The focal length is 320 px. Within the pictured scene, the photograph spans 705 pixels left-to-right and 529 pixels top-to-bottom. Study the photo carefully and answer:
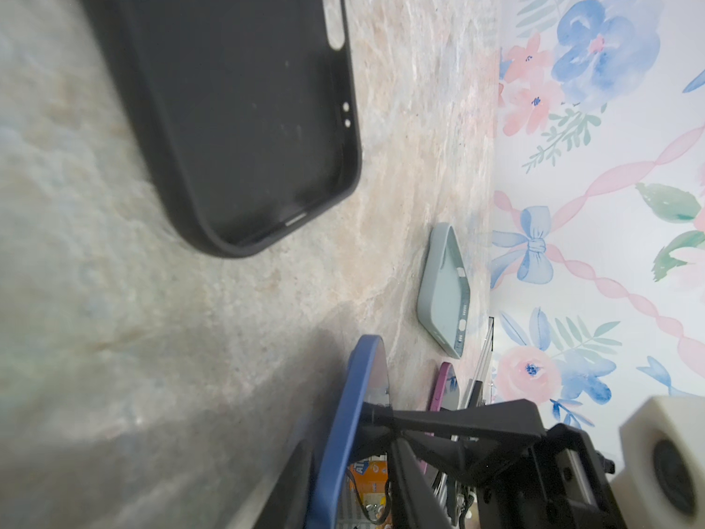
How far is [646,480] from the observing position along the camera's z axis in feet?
0.299

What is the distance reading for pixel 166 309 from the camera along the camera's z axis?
68 millimetres

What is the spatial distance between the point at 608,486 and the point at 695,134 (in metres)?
0.584

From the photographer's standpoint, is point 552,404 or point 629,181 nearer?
point 629,181

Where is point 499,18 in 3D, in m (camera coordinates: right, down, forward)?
(0.217, -0.338, 0.477)

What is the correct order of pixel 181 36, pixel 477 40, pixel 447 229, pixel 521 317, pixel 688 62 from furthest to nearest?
pixel 521 317 → pixel 688 62 → pixel 477 40 → pixel 447 229 → pixel 181 36

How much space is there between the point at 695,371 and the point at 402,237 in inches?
26.95

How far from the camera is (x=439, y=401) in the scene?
0.256 m

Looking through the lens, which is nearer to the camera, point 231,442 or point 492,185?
point 231,442

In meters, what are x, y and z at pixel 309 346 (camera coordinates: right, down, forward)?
(-0.016, 0.028, 0.112)

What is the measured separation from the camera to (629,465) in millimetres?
98

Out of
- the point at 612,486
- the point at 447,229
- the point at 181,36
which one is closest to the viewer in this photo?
the point at 181,36

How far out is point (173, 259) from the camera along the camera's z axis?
6.8cm

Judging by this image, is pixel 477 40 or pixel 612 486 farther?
pixel 477 40

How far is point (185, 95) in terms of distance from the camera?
0.221ft

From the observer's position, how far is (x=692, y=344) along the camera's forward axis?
52.8 cm

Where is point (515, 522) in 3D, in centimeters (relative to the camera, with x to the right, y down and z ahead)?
(8.4, 12.4, 15.8)

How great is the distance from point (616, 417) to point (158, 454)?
827mm

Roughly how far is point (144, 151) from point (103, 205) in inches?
0.50

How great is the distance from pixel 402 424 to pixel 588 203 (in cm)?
58.4

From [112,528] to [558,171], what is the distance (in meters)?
0.685

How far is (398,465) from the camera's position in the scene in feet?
0.260

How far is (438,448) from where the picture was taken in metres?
0.172
